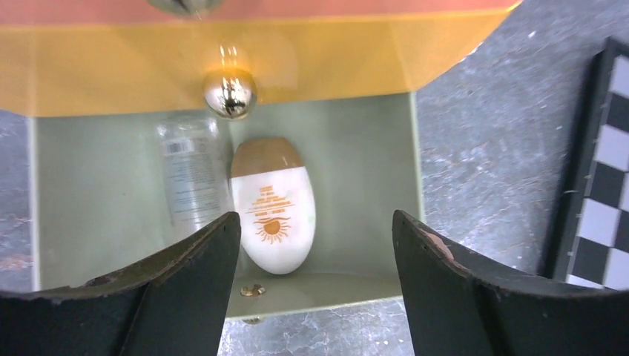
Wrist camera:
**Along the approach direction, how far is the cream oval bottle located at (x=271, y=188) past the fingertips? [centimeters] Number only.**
5.8

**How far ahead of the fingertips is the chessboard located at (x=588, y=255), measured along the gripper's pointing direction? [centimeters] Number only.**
4.5

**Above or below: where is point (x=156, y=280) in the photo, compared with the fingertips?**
below

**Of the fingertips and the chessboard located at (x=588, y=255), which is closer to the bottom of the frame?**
the chessboard located at (x=588, y=255)

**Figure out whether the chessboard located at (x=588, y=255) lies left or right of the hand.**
right

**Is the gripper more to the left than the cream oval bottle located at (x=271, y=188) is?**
nope

